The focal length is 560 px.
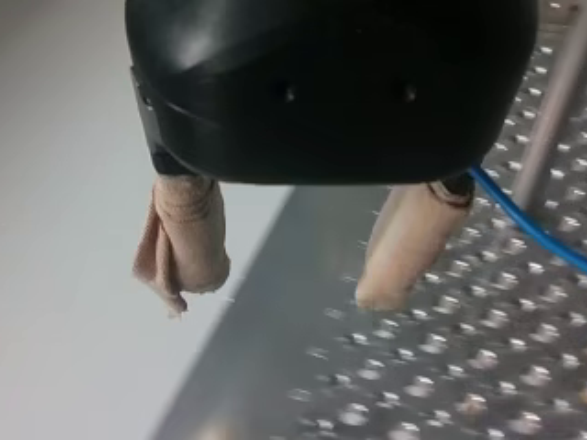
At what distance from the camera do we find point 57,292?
27.0 cm

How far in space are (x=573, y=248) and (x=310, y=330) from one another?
0.123 m

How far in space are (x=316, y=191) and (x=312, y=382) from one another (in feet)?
0.340

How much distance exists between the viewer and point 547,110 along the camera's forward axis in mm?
218

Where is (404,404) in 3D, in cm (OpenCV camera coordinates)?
(4.3, 7.1, 21.5)

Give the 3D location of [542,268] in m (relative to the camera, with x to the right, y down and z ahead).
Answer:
(0.109, 0.021, 0.250)

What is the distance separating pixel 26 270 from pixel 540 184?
24.9cm

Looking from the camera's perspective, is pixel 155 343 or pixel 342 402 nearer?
pixel 342 402

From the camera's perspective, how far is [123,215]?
29.6 cm

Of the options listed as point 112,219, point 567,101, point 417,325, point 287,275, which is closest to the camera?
point 567,101

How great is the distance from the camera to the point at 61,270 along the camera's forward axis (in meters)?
0.279

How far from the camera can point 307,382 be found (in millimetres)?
223

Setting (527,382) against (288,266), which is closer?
(527,382)

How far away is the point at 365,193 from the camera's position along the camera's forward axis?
11.24 inches

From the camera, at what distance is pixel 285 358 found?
231 mm

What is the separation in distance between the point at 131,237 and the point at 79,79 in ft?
0.503

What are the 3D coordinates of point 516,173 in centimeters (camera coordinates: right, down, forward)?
(11.2, -2.3, 28.7)

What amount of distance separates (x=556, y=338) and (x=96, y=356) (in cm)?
19.4

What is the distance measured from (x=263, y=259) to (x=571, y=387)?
13.7 centimetres

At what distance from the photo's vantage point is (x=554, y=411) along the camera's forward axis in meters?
0.210

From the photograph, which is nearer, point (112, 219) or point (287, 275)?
point (287, 275)

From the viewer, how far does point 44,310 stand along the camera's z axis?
10.39 inches

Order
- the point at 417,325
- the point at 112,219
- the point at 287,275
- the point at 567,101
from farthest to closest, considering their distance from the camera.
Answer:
the point at 112,219
the point at 287,275
the point at 417,325
the point at 567,101
